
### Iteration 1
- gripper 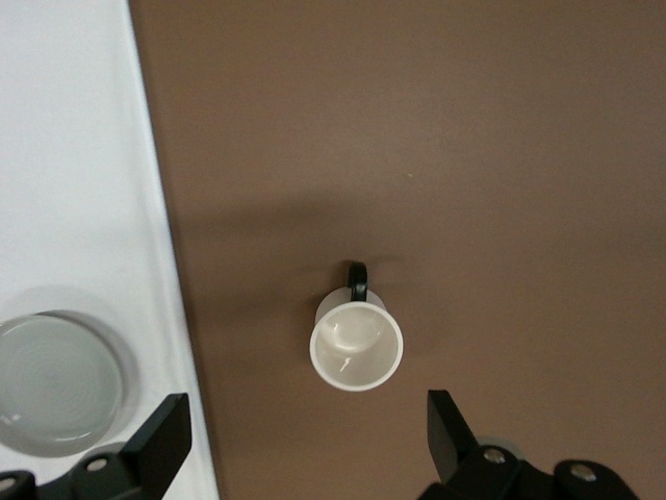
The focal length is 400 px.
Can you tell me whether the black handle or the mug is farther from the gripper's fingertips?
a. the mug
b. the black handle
a.

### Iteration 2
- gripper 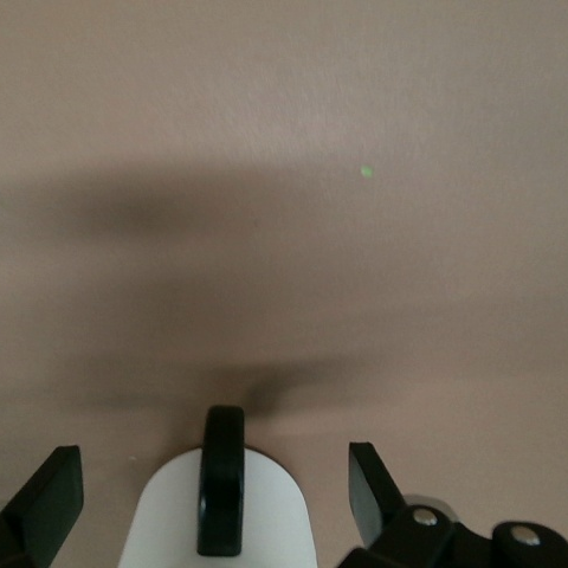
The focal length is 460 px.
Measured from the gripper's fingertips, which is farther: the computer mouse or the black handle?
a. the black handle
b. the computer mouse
b.
